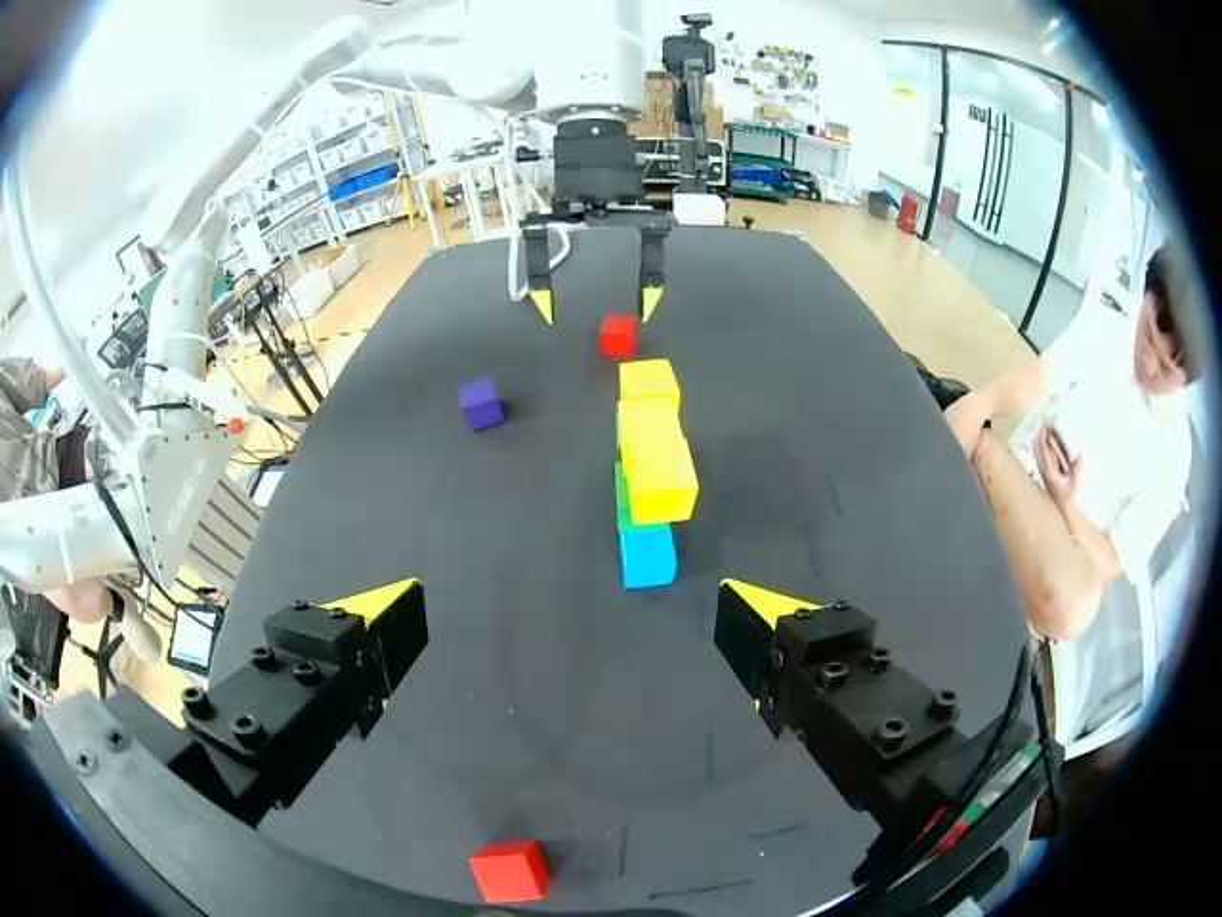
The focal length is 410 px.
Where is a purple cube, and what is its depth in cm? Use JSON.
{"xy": [478, 396], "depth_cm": 32.2}
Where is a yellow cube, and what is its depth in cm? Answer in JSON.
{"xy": [642, 377], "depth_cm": 22.9}
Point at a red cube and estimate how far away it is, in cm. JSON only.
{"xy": [617, 333], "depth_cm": 36.7}
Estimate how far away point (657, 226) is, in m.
0.32
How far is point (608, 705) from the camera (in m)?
0.19
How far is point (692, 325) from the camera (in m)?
0.41
